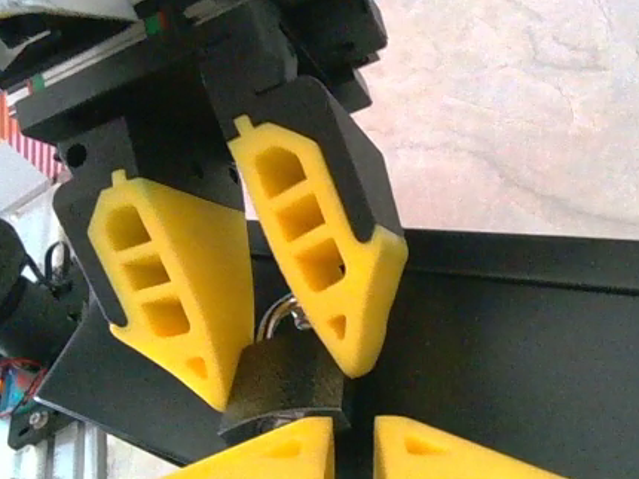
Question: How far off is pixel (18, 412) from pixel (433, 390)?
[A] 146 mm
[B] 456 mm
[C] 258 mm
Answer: B

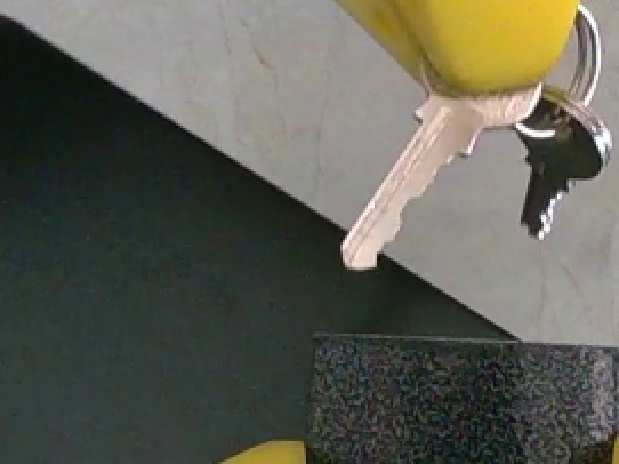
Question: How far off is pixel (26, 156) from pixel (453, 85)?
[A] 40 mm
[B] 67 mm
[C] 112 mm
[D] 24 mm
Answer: B

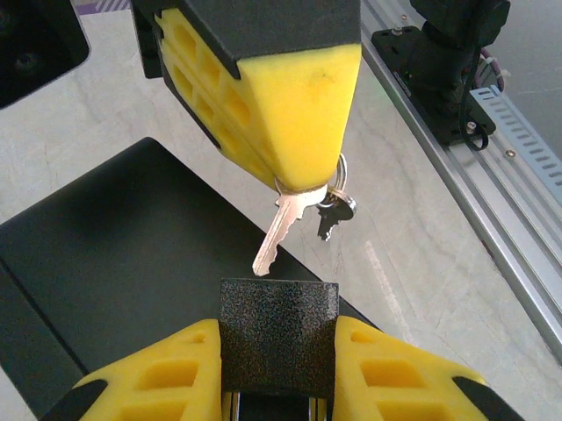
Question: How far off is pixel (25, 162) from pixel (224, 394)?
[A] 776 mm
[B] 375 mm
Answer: B

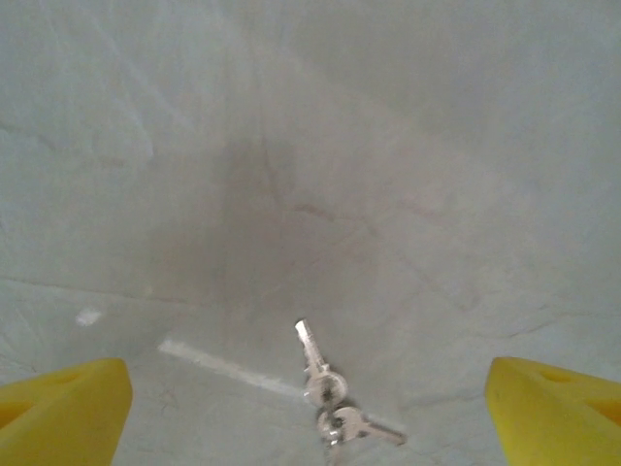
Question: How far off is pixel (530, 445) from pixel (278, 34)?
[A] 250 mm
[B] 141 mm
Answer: B

